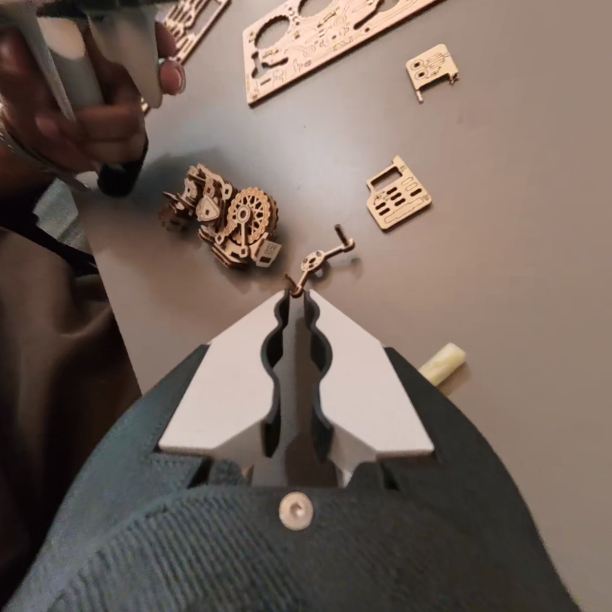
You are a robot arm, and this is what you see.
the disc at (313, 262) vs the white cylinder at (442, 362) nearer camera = The white cylinder
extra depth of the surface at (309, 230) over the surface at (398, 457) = 4.5in
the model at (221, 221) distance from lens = 7.1in
